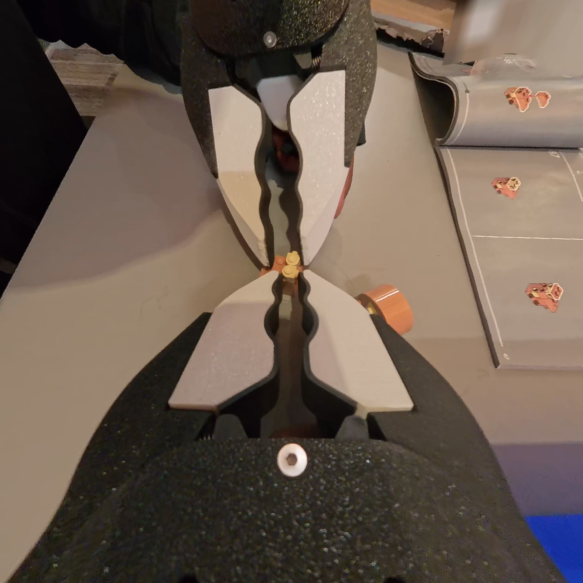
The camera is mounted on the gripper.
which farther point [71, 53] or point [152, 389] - Point [71, 53].
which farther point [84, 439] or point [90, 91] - Point [90, 91].
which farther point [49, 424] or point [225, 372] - Point [49, 424].
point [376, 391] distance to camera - 6.8 centimeters.
